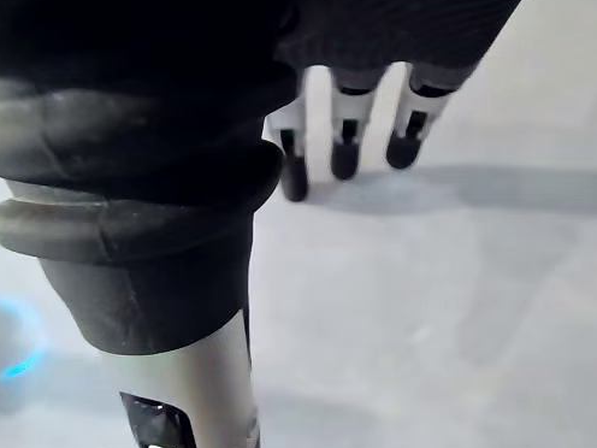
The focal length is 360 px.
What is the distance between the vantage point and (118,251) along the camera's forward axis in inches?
1.99

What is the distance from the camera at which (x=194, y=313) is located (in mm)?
63

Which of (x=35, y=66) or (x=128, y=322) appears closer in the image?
(x=35, y=66)

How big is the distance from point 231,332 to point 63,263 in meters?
0.032

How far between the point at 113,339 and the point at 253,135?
41 millimetres

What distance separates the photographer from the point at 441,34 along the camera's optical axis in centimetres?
6.7

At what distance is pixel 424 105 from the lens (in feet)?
0.409

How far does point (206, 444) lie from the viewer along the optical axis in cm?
7.6

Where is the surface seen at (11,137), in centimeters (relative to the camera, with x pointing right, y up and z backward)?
(-3.3, 1.0, -4.3)

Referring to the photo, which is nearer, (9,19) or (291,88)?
(9,19)

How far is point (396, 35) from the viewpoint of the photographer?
6.7cm

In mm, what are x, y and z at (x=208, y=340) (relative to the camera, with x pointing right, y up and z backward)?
(-16, -21, -68)

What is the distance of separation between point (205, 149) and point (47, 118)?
1.8cm

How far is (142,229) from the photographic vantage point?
0.050 metres

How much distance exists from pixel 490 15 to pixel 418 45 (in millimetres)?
13

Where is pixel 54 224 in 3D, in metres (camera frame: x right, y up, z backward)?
(-0.032, 0.000, -0.050)

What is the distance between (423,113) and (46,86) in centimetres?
11.8

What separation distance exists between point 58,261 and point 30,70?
27 millimetres

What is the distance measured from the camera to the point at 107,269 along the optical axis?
54 millimetres

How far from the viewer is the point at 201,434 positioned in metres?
0.074
